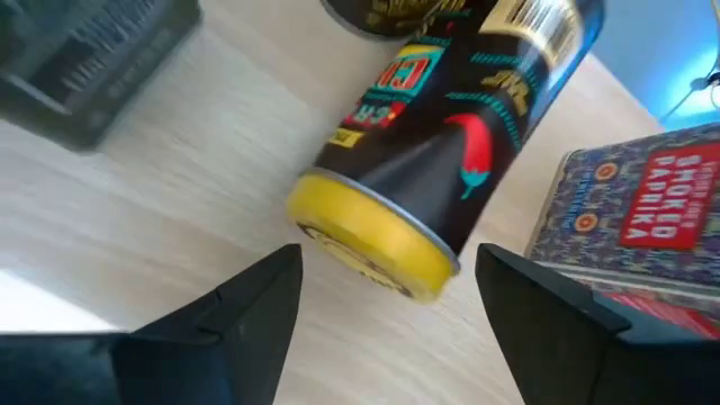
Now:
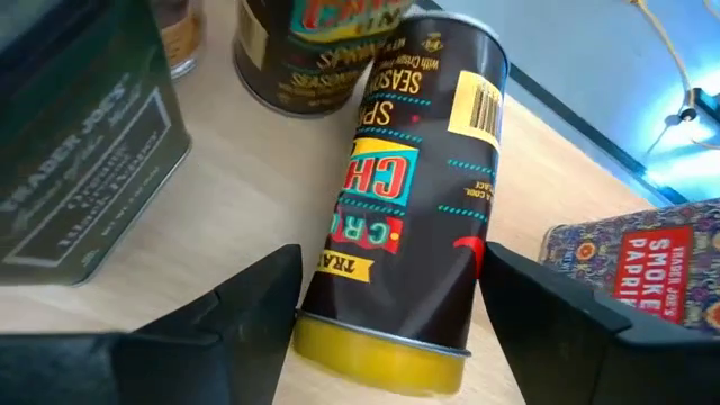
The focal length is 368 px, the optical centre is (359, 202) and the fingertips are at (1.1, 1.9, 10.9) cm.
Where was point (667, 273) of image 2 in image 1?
[693, 188]
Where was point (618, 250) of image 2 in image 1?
[641, 169]
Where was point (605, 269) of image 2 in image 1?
[625, 187]
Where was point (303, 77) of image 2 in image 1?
out of view
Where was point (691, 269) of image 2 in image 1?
[718, 183]
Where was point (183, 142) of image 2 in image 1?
[192, 12]
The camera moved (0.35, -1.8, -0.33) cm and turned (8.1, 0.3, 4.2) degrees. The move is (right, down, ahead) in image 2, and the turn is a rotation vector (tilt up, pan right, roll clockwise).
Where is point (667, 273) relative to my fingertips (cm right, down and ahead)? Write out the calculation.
Match in image 1: (693, 188)
Lens distortion: small
With the camera's turn undone = (693, 188) rotated by (-8.1, -0.3, -4.2) degrees = (689, 216)
Parallax in y = 216 − 273 = -57 px
Pixels from centre = 216 − 202 = 14 px
Depth = (focal length × move down − pixels from centre × move ahead) ÷ parallax = (368 × (-1.8) − 14 × (-0.33)) ÷ (-57) = (-662.4 − (-4.62)) ÷ (-57) = -657.78 ÷ (-57) = 11.5 cm
Right of the camera ≈ 9.8 cm
Down from the camera ≈ 2.3 cm
From the fingertips = (right, down, depth) − fingertips = (9.8, 2.3, 11.5) − (1.1, 1.9, 10.9) = (8.7, 0.4, 0.6) cm
Would closing now pinch that exact spot? no
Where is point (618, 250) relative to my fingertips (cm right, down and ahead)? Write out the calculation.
Match in image 1: (641, 169)
Lens distortion: small
With the camera's turn undone = (641, 169) rotated by (-8.1, -0.3, -4.2) degrees = (635, 201)
Parallax in y = 201 − 250 = -49 px
Pixels from centre = 201 − 202 = -1 px
Depth = (focal length × move down − pixels from centre × move ahead) ÷ parallax = (368 × (-1.8) − (-1) × (-0.33)) ÷ (-49) = (-662.4 − 0.33) ÷ (-49) = -662.73 ÷ (-49) = 13.5 cm
Right of the camera = (x − centre x) × depth ÷ focal length = (618 − 359) × 13.5 ÷ 368 = 9.5 cm
Down from the camera = (y − centre y) × depth ÷ focal length = (250 − 202) × 13.5 ÷ 368 = 1.8 cm
From the fingertips = (right, down, depth) − fingertips = (9.5, 1.8, 13.5) − (1.1, 1.9, 10.9) = (8.4, -0.1, 2.6) cm
Would closing now pinch that exact spot? no
